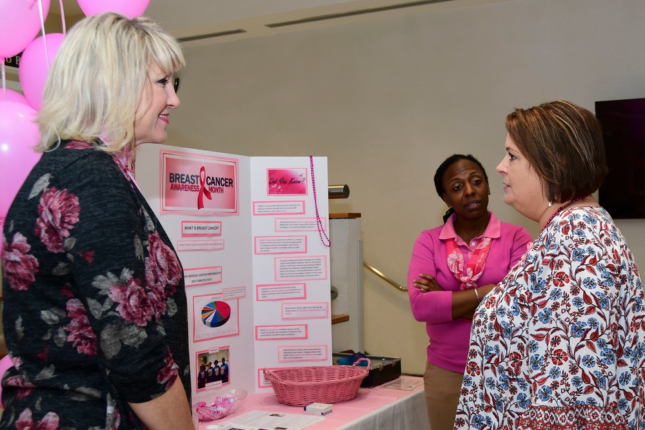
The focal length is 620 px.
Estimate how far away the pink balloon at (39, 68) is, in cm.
192.7
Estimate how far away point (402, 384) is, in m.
2.88
